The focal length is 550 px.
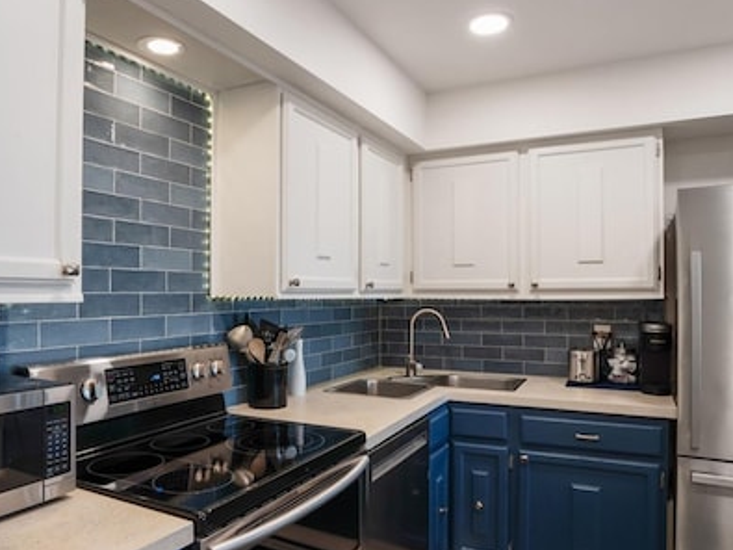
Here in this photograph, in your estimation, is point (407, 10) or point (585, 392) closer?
point (407, 10)

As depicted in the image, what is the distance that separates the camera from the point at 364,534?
1783 millimetres

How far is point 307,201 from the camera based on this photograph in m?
2.12

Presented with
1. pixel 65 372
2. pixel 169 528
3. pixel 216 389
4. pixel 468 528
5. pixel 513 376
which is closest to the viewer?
pixel 169 528

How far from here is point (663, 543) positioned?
2.30 m

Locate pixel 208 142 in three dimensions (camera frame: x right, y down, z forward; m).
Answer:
(-0.60, -0.50, 2.06)

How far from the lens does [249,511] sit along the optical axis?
124 centimetres

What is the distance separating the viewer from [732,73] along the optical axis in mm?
2498

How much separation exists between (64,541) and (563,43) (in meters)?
2.55

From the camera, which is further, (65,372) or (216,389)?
(216,389)

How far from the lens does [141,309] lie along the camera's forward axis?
1770 millimetres

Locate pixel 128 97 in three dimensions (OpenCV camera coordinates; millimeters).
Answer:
(-763, -565, 1745)

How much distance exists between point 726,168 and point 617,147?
1.98 ft

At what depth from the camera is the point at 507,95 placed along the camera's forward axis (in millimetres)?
2869

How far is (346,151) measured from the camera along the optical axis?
7.93 feet

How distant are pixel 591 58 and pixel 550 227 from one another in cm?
79

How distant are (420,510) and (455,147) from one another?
1.81 meters

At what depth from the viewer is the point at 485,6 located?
7.11 feet

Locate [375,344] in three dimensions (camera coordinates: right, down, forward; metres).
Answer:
(0.05, 0.44, 3.44)

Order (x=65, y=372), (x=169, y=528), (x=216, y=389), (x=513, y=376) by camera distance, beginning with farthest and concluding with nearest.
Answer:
(x=513, y=376) → (x=216, y=389) → (x=65, y=372) → (x=169, y=528)

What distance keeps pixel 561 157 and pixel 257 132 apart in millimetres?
1601

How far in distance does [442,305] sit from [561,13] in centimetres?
166

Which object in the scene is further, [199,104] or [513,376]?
[513,376]
